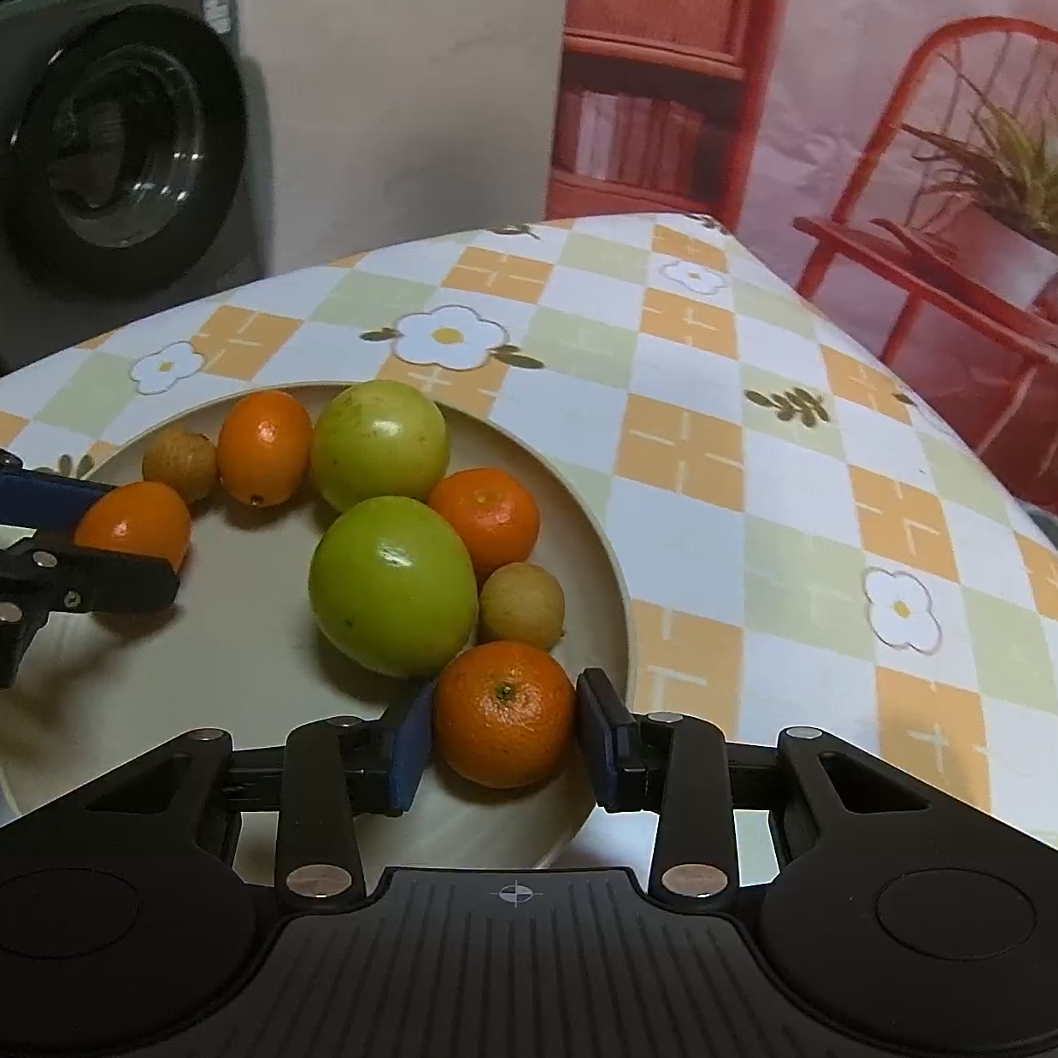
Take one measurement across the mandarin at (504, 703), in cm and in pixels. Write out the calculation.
Physical size ≈ 3.2 cm
Opposite edges: (504, 641), (504, 790)
Size in pixels = 790 − 641 = 149 px
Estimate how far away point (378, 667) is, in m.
0.140
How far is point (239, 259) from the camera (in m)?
1.137
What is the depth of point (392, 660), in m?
0.138
